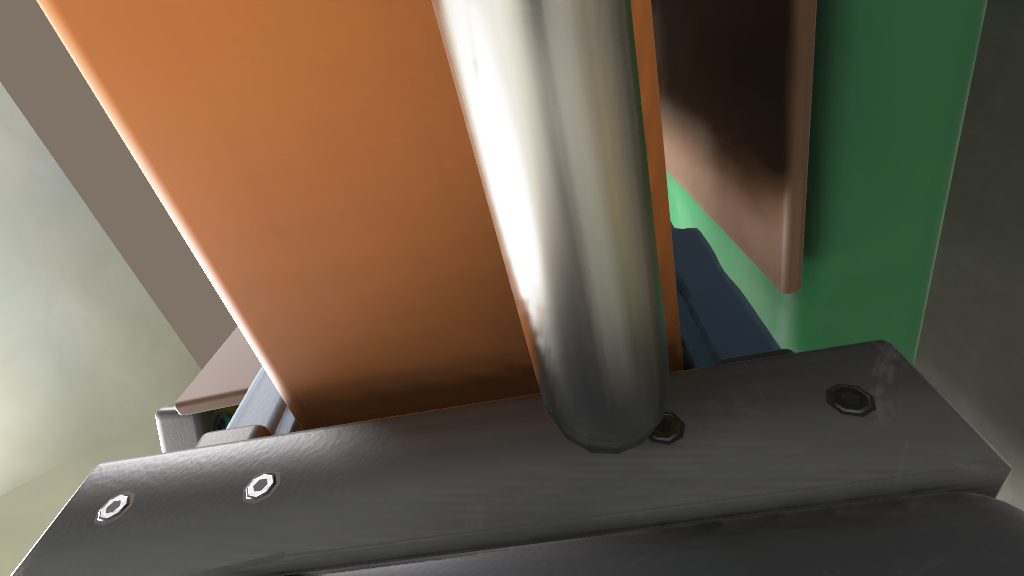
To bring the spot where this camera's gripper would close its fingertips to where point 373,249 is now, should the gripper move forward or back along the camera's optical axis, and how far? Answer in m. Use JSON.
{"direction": "back", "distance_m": 0.082}

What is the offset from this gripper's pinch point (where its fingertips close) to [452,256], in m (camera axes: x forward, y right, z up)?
(-0.082, -0.005, -0.010)

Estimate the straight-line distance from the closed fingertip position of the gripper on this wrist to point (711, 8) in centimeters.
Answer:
9.9

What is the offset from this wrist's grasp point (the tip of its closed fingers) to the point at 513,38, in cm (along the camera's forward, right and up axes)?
(-12.4, 0.4, 0.0)

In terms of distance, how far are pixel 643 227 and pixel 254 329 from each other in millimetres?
64

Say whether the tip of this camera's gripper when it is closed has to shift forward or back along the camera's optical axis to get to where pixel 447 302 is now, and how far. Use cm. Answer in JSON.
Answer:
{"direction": "back", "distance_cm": 7.8}

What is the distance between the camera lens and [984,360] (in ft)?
3.343

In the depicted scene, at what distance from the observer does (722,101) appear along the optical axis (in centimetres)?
16.5

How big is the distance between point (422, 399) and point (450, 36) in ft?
0.210

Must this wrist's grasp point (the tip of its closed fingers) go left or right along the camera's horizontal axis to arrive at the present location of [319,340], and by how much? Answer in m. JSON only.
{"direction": "left", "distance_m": 0.026}

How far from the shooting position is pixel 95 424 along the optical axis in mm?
2233

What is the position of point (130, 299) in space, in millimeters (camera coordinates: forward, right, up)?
(2547, -1930, -58)

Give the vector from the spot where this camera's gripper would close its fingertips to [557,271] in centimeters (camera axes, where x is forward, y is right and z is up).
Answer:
(-11.7, 0.7, -1.3)

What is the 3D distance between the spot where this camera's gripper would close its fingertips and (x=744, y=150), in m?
0.081

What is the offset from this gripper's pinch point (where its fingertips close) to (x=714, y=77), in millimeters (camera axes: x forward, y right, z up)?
(16, 71, 56)

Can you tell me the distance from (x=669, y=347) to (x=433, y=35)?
5.5cm

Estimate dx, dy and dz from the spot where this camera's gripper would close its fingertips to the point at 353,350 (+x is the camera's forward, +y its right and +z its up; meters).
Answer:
(-0.074, -0.021, -0.024)

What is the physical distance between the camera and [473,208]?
6.7cm

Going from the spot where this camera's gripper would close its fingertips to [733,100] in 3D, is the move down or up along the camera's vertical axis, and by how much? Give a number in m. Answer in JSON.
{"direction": "up", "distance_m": 0.044}

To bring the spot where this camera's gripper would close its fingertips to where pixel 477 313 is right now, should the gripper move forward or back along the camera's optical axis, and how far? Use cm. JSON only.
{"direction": "back", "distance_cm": 7.7}
